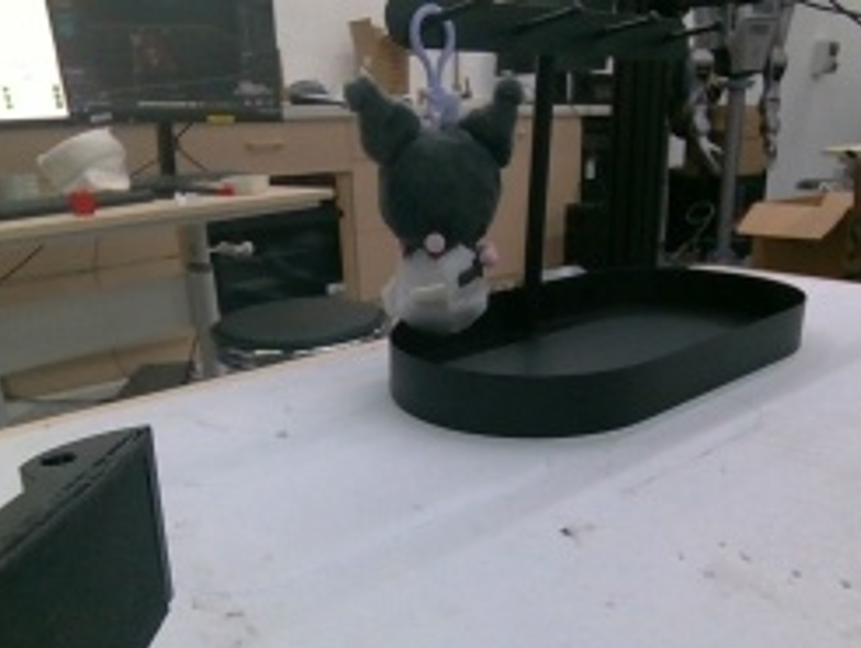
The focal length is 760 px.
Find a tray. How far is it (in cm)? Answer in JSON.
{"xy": [593, 348], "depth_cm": 46.9}
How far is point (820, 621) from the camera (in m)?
0.212
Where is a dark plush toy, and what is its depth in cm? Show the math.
Position in the image: (439, 162)
Edge pixels: (434, 127), (434, 331)
Span in pixels = 331 − 127 = 204 px
True span ≈ 10.0 cm
Depth = focal length × true span ÷ span in pixels = 760 × 10.0 ÷ 204 = 37.3 cm
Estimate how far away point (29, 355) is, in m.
1.681
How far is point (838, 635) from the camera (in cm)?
20.5
